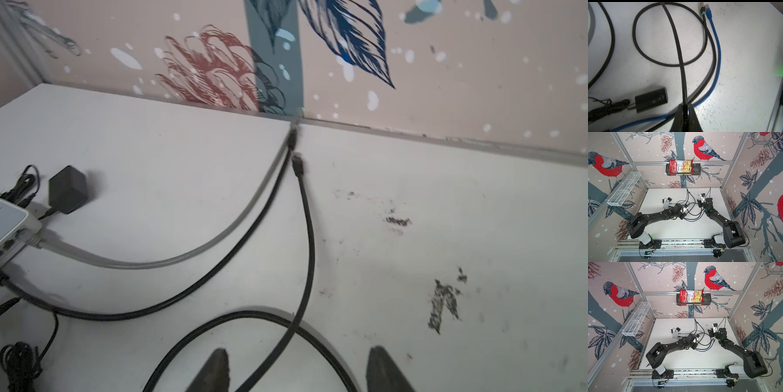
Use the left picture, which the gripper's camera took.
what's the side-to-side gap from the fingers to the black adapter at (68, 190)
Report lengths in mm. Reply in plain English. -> Seen from the wrist camera, the black adapter at (68, 190) is offset from the fingertips by 281 millimeters to the left.
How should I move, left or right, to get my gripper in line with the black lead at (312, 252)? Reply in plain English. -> To reach the black lead at (312, 252), the hand has to go right.
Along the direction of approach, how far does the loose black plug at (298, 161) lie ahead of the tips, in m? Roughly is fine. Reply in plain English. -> In the pointing direction, the distance still to close between the jaws and the loose black plug at (298, 161) is 0.31 meters.
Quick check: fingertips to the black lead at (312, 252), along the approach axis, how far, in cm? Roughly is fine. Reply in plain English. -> Along the gripper's pointing direction, the black lead at (312, 252) lies ahead of the fingertips by 19 centimeters.
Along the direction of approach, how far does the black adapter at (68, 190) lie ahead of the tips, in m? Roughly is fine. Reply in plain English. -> The forward offset of the black adapter at (68, 190) from the gripper's fingertips along the gripper's pointing direction is 0.27 meters.
